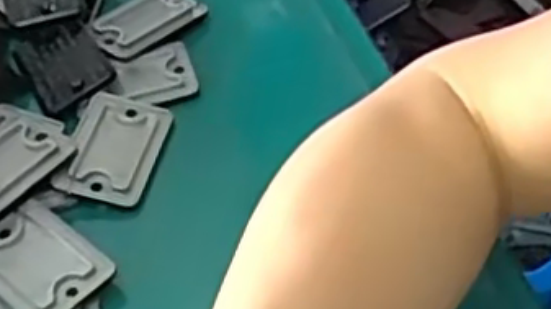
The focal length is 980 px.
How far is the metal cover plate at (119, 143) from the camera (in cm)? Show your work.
Edges: (133, 100), (91, 200)
Actual size ≈ 4.5 cm
Size in the image = sqrt((133 - 91)^2 + (200 - 100)^2) = 108 px
Depth = focal length * actual size / size in the image = 980 * 4.5 / 108 = 40.8 cm
